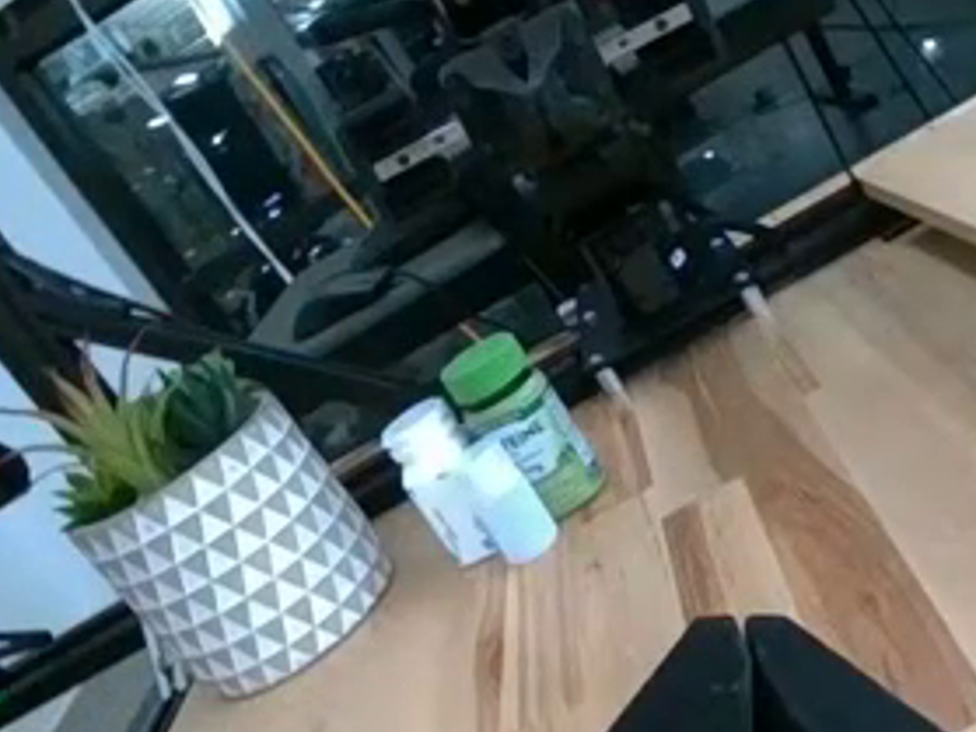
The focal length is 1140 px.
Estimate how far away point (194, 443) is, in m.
0.59
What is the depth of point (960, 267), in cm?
61.0
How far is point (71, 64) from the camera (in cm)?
338.5
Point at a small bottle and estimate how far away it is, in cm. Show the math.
Position in the image: (421, 443)
Edges: (407, 409), (482, 560)
Apparent span = √((482 - 407)² + (560 - 409)²) = 169 px
Real span ≈ 8.9 cm
Distance = focal length · real span / apparent span = 1140 · 8.9 / 169 = 60.0 cm
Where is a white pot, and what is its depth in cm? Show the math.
Position in the image: (243, 558)
Edges: (145, 630), (341, 489)
Apparent span = √((341 - 145)² + (630 - 489)²) = 241 px
Real span ≈ 12.7 cm
Distance = focal length · real span / apparent span = 1140 · 12.7 / 241 = 60.1 cm
